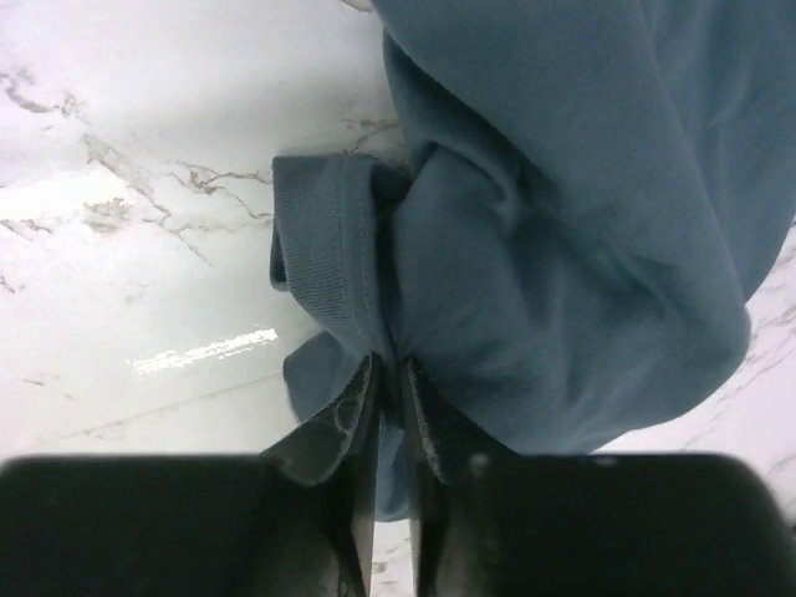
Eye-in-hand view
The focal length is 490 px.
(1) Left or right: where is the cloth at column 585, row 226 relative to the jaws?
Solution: Right
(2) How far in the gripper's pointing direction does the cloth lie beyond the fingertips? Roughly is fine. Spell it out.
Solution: Three centimetres
